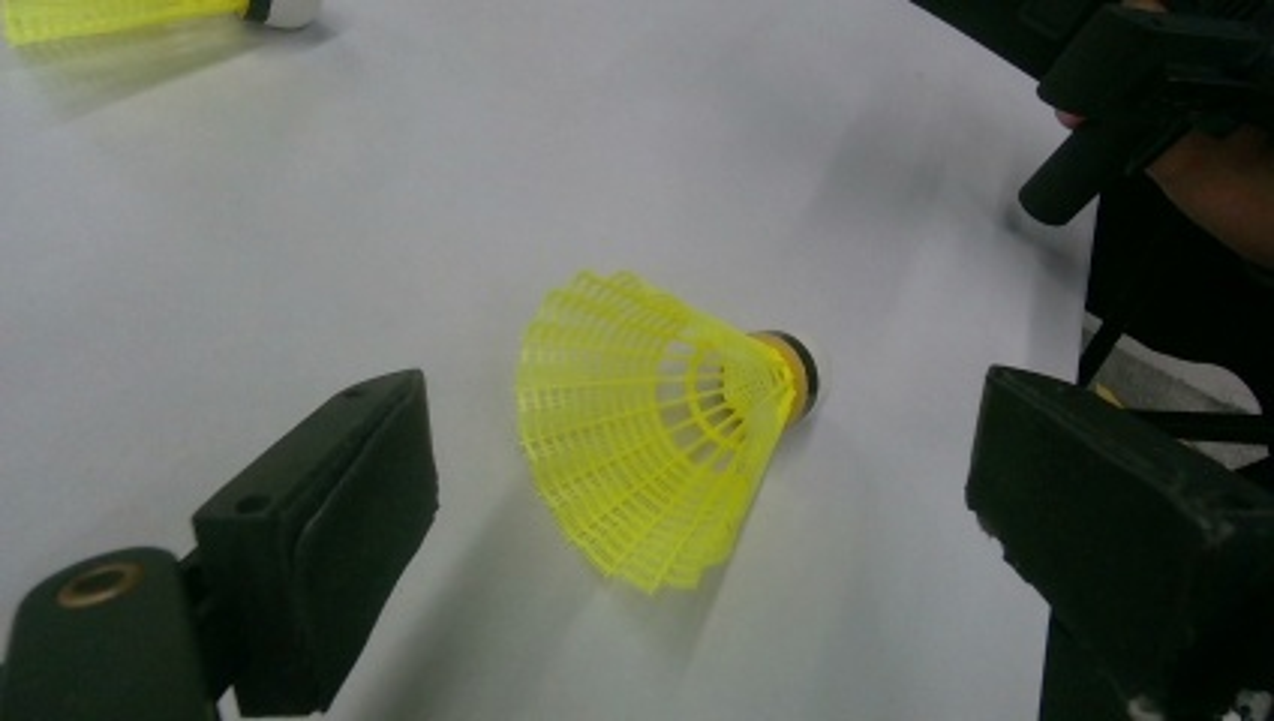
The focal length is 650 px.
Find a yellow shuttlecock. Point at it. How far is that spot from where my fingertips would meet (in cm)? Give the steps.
Where the fingertips would meet: pixel (693, 403), depth ≈ 11.4 cm
Yellow shuttlecock: pixel (662, 419), depth ≈ 16.9 cm
Ahead = object depth - fingertip depth = 16.9 - 11.4 = 5.5 cm
Right of the fingertips ≈ -0.3 cm
Down from the fingertips ≈ 0.8 cm
Total distance = sqrt(ahead^2 + right^2 + down^2) = sqrt(5.5^2 + (-0.3)^2 + 0.8^2) = 5.6 cm
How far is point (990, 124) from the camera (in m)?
0.335
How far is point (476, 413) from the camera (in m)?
0.163
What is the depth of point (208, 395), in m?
0.145
